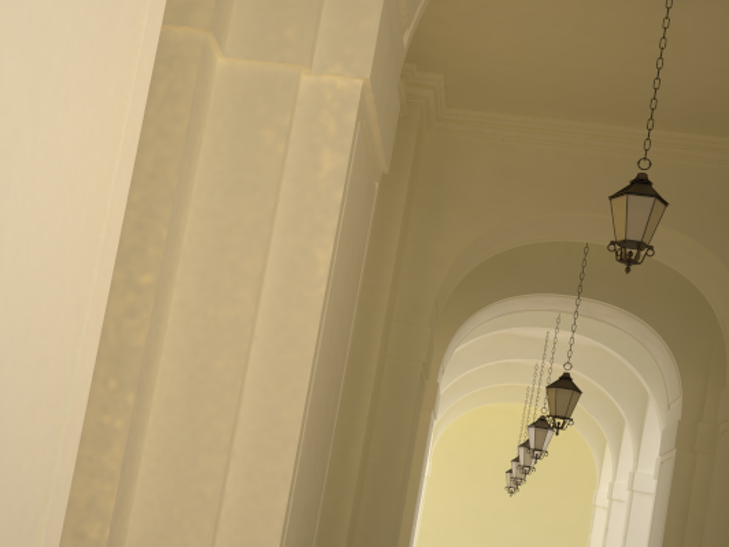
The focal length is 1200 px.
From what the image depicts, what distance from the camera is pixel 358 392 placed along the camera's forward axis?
43.2ft

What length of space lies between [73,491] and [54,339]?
10.2 ft

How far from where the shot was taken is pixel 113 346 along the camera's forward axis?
5.34 metres

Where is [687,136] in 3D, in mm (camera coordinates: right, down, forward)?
(3622, -1515, 14356)

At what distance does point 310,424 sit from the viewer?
588 centimetres

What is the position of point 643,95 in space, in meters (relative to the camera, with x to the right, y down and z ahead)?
(2.94, -1.86, 13.49)

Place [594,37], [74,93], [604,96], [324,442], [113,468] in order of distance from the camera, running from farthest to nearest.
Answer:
[604,96] > [594,37] > [324,442] > [113,468] > [74,93]

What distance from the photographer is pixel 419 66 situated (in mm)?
13594

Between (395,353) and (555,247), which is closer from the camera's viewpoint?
(395,353)

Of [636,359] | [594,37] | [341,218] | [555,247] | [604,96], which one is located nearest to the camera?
[341,218]

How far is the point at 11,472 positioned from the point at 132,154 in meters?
0.79

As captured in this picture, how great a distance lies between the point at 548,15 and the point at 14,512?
10.5 meters

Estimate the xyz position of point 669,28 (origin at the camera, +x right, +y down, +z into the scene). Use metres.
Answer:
(2.80, -2.25, 11.87)

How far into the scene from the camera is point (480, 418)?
133 feet

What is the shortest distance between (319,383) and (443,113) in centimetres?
908

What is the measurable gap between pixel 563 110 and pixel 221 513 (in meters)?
9.64

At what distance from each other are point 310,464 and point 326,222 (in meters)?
1.25

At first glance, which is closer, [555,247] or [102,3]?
[102,3]

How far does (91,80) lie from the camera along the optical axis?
2308 mm

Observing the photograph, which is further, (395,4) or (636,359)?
(636,359)

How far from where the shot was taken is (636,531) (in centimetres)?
2661

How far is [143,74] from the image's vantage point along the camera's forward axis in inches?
103

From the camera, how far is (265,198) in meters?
5.75
